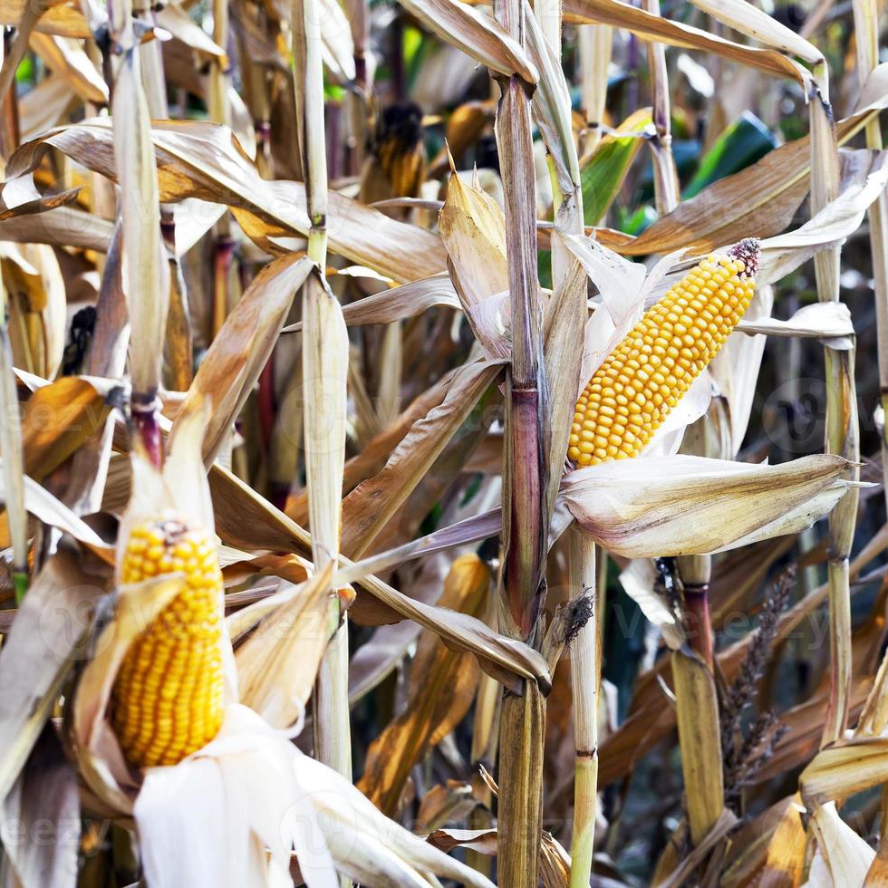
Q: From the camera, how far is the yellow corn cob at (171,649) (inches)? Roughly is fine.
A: 32 inches.
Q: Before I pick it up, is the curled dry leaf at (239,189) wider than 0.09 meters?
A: nope
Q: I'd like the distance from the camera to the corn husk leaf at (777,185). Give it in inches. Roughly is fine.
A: 47 inches from the camera.
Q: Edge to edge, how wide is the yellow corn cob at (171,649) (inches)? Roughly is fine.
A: About 2 inches.
